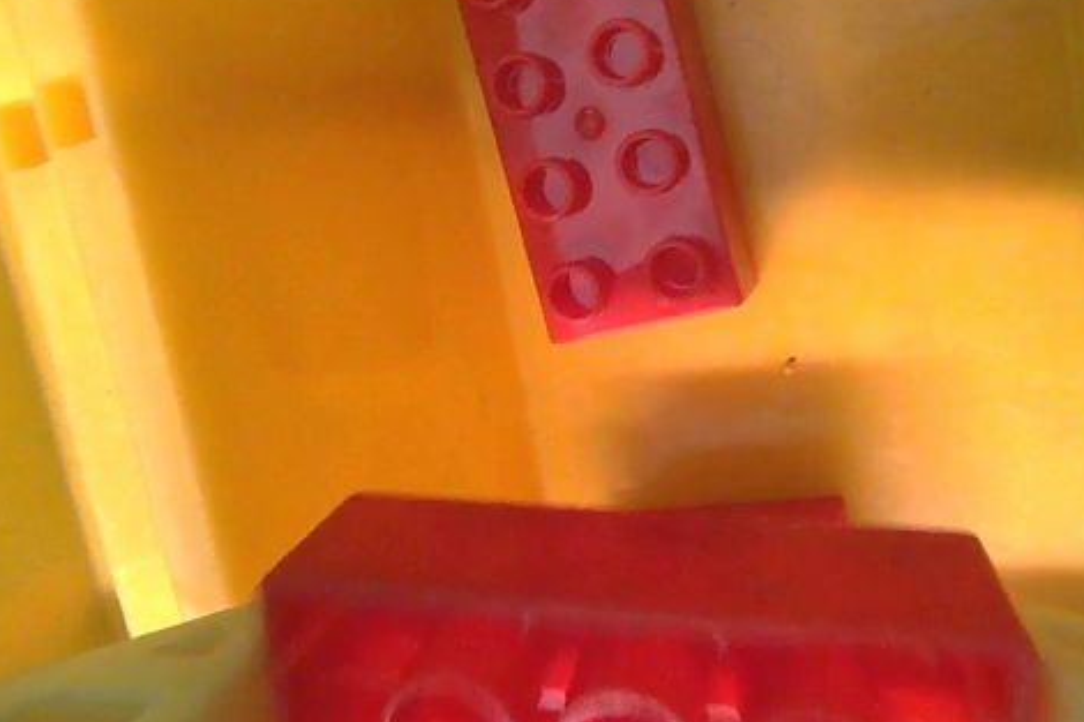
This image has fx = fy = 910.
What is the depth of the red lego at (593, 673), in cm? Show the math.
Physical size ~ 6.6 cm
Edge pixels: (271, 673), (1043, 673)
Size in pixels = 1043 - 271 = 772 px
Depth = focal length * physical size / size in pixels = 910 * 6.6 / 772 = 7.8 cm
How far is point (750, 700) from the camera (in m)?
0.071
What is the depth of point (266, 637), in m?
0.080
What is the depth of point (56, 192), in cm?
9.4
